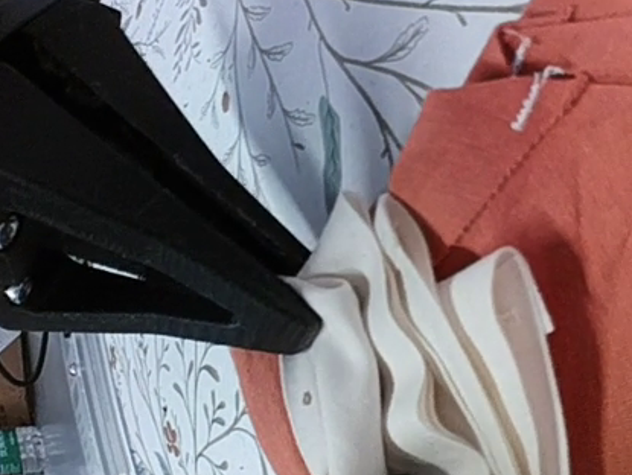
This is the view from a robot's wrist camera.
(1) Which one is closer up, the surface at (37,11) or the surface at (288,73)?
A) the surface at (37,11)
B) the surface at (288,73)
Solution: A
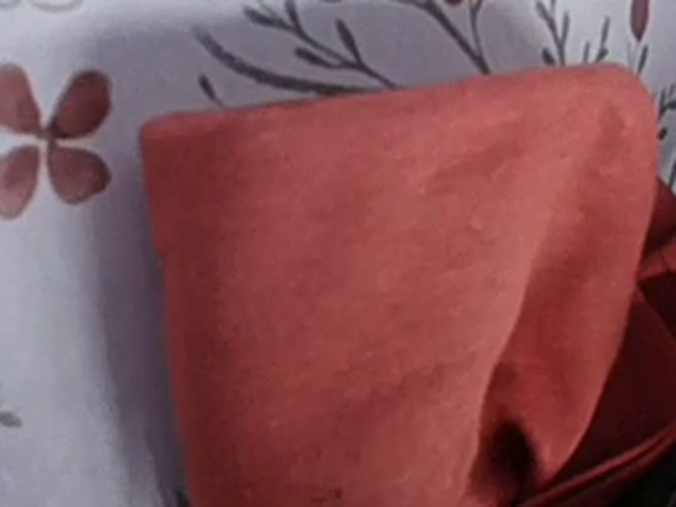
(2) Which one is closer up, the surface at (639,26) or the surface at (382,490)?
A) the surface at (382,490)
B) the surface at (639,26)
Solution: A
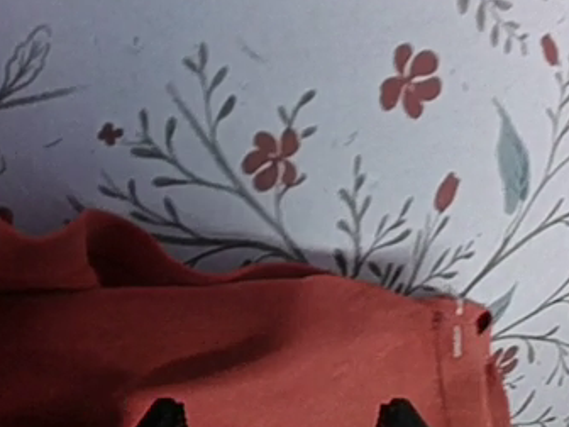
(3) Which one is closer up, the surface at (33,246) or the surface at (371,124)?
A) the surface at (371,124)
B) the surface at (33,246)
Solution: B
